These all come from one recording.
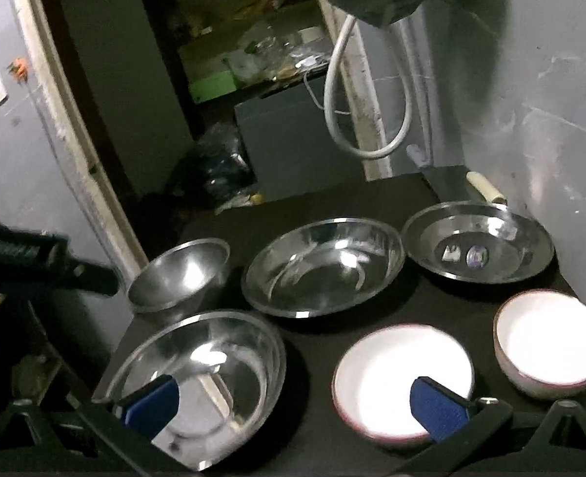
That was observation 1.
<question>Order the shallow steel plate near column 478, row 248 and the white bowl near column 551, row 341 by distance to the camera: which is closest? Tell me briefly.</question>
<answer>The white bowl is closer.</answer>
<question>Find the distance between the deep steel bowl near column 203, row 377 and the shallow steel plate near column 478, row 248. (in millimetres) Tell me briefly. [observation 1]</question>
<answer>Roughly 301 millimeters.</answer>
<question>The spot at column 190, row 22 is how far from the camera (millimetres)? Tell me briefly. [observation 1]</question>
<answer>The spot at column 190, row 22 sits about 1749 millimeters away.</answer>
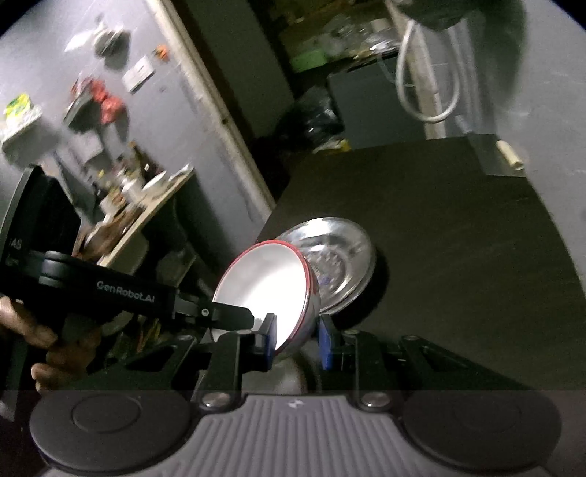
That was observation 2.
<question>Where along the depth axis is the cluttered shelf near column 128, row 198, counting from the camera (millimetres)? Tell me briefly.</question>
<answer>About 1123 millimeters.</answer>
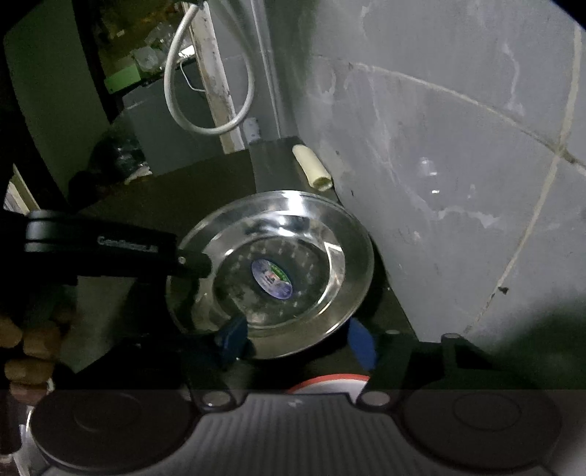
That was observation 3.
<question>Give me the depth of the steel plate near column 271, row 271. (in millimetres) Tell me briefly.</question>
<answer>197 millimeters from the camera.</answer>
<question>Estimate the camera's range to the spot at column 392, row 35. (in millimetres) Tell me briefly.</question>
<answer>I'd say 90 millimeters.</answer>
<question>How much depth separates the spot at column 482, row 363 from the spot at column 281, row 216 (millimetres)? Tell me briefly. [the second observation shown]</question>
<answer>Roughly 315 millimeters farther from the camera.</answer>
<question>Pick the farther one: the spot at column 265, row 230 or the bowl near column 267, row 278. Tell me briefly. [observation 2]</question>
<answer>That would be the spot at column 265, row 230.</answer>
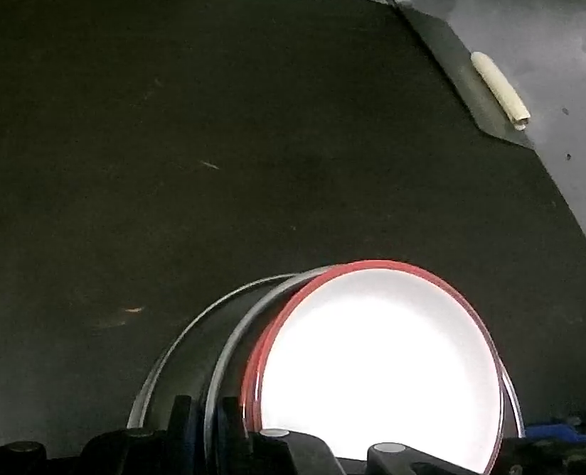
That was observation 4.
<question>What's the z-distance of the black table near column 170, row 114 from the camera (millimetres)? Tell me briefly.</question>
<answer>I'd say 293 millimeters.</answer>
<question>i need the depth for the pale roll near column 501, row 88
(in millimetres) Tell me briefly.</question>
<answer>Its depth is about 480 millimeters.</answer>
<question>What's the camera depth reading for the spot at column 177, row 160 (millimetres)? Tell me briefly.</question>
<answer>Estimated at 274 millimeters.</answer>
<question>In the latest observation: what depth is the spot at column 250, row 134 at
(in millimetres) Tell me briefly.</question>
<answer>Around 311 millimeters.</answer>
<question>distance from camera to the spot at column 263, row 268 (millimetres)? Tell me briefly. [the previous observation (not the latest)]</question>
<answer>Around 199 millimeters.</answer>
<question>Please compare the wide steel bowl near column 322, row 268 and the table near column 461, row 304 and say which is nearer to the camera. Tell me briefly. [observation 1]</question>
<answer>The table sits closer.</answer>
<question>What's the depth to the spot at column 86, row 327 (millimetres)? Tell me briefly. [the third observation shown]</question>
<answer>Looks like 203 millimeters.</answer>
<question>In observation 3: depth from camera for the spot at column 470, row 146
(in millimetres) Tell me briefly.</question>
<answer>78 millimeters.</answer>
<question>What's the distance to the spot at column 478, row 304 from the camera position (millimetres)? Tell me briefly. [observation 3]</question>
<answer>Approximately 96 millimeters.</answer>
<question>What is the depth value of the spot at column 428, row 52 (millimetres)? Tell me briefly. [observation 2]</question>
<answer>539 millimeters from the camera.</answer>
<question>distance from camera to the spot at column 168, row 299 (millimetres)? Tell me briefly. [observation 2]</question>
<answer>136 millimeters from the camera.</answer>
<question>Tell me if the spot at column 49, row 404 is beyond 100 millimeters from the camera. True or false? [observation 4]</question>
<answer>true</answer>
